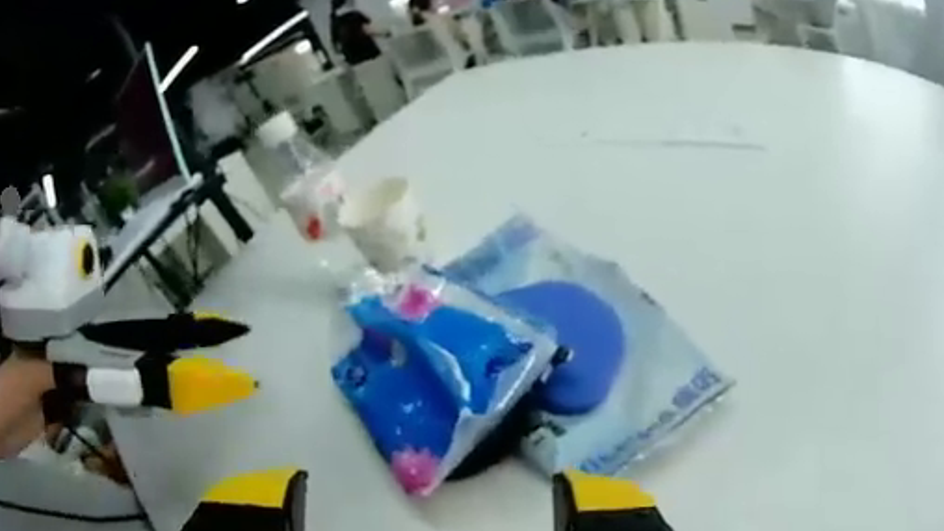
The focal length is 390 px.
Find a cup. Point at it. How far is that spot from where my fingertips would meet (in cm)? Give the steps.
Where the fingertips would meet: pixel (452, 446), depth: about 12.8 cm
Cup: pixel (383, 221), depth: about 29.2 cm
Ahead = object depth - fingertip depth = 29.2 - 12.8 = 16.4 cm
Right of the fingertips: about -3.9 cm
Down from the fingertips: about -10.3 cm
Total distance = sqrt(ahead^2 + right^2 + down^2) = sqrt(16.4^2 + (-3.9)^2 + (-10.3)^2) = 19.8 cm
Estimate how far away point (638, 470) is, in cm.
16.0
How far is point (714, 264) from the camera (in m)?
0.23
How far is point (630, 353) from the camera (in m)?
0.20
